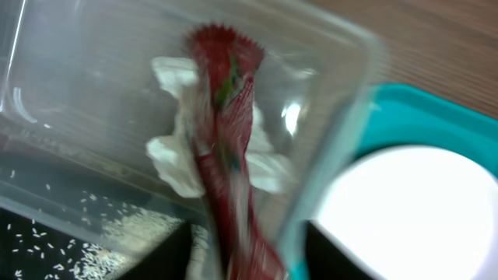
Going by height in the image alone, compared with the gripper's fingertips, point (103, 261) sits lower.
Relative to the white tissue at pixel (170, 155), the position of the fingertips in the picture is lower.
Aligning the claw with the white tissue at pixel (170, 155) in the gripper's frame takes 2.6 in to the left and 1.2 in down.
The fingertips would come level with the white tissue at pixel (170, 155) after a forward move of 4.4 in.
